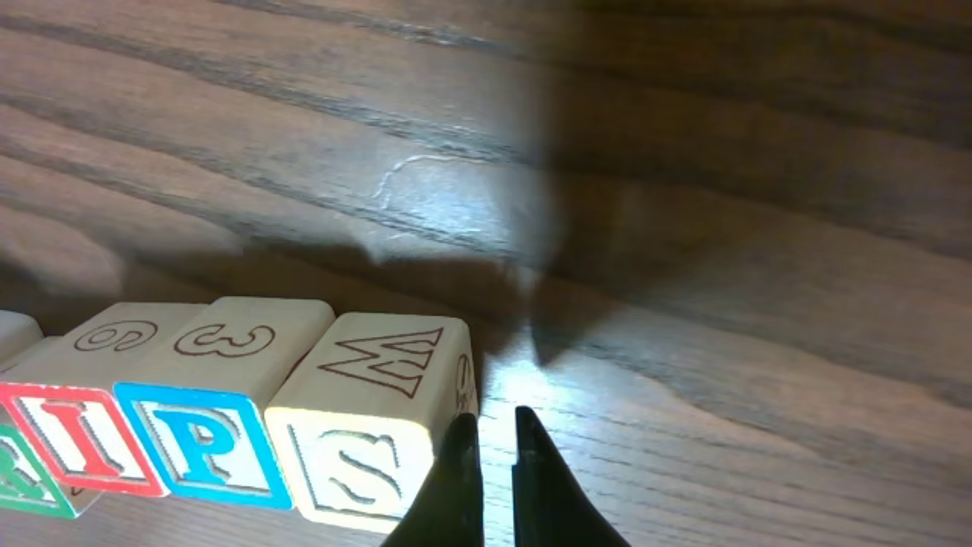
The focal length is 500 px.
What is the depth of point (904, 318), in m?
0.085
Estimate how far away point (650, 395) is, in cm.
10.3
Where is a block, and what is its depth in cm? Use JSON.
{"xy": [375, 392], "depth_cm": 8.6}
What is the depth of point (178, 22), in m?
0.086
